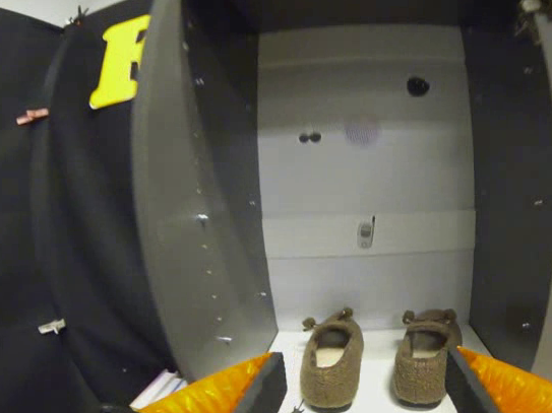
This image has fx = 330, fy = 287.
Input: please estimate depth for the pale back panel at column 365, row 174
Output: The camera sees the pale back panel at column 365, row 174 at a depth of 0.50 m.
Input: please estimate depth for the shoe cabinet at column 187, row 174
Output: The camera sees the shoe cabinet at column 187, row 174 at a depth of 0.34 m.
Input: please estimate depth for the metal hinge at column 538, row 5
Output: The camera sees the metal hinge at column 538, row 5 at a depth of 0.17 m.
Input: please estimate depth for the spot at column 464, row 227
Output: The camera sees the spot at column 464, row 227 at a depth of 0.46 m.
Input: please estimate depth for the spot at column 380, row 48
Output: The camera sees the spot at column 380, row 48 at a depth of 0.47 m.
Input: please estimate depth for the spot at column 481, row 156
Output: The camera sees the spot at column 481, row 156 at a depth of 0.41 m.
